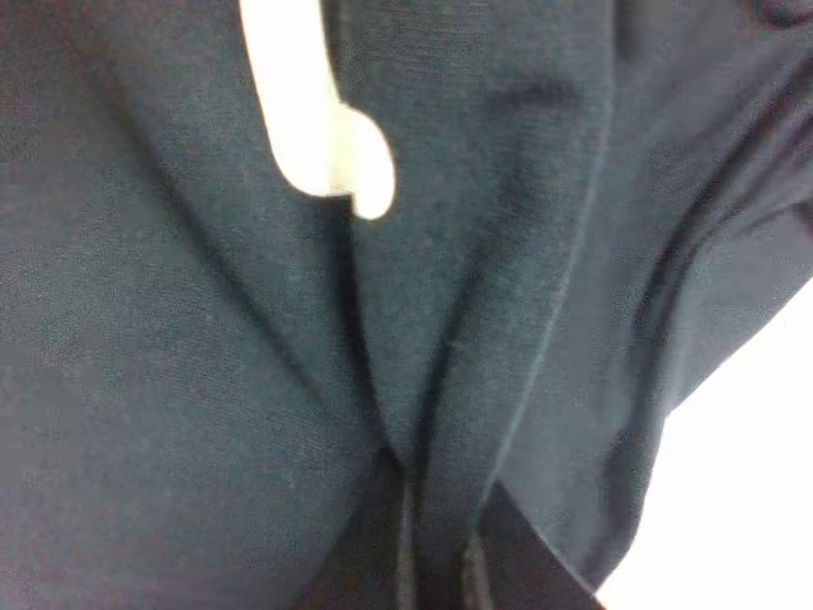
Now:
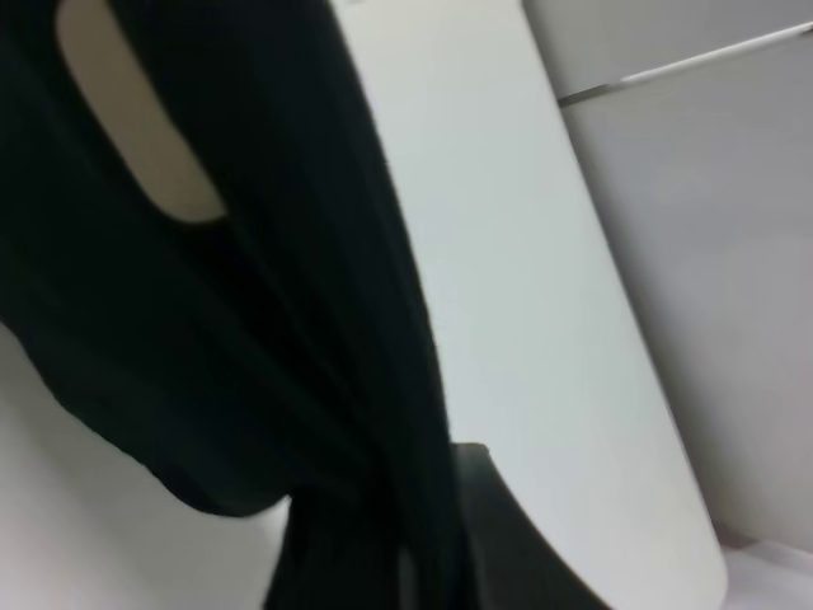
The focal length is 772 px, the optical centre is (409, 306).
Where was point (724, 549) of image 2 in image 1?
out of view
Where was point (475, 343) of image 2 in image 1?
out of view
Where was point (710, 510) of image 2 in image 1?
out of view
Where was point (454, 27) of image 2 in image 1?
out of view
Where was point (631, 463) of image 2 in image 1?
out of view
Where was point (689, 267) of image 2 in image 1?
out of view
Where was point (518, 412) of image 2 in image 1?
out of view
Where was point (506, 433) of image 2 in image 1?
out of view
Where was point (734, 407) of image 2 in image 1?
out of view
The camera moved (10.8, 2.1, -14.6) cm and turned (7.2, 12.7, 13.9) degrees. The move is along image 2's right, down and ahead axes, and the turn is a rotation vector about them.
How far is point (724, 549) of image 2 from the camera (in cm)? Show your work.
In image 1: out of view, so can't triangulate
Depth by eye ~ 69.1 cm
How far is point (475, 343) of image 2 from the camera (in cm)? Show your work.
In image 1: out of view, so can't triangulate
Depth by eye ~ 52.6 cm
